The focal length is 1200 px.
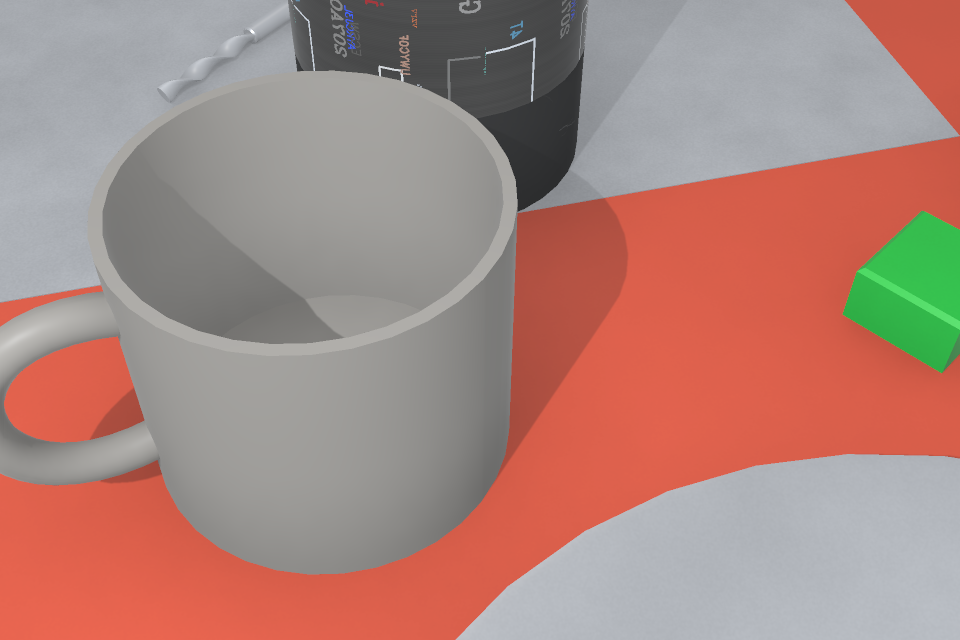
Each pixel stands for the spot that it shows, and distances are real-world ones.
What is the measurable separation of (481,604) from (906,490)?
10.1 cm

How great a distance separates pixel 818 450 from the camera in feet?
1.004

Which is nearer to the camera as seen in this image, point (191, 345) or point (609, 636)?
point (191, 345)

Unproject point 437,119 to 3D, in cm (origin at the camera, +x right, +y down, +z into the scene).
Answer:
(-1.0, -4.7, 28.0)

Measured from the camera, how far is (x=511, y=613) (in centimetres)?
25.2

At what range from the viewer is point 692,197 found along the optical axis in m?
0.372

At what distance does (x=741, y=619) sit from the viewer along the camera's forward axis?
0.261m

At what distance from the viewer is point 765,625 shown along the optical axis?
261 mm

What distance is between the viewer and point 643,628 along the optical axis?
257mm

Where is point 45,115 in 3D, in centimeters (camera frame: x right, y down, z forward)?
(-14.4, -6.8, 39.8)

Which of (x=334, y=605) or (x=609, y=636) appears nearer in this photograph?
(x=609, y=636)

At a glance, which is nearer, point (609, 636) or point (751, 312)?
point (609, 636)

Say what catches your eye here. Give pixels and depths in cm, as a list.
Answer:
- mug (293, 261): 32.5 cm

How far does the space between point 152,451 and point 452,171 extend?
9.6 cm

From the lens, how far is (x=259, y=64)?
0.418 meters

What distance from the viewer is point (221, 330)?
0.325 metres

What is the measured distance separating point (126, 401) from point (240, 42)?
158 mm

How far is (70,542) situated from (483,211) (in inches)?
4.97
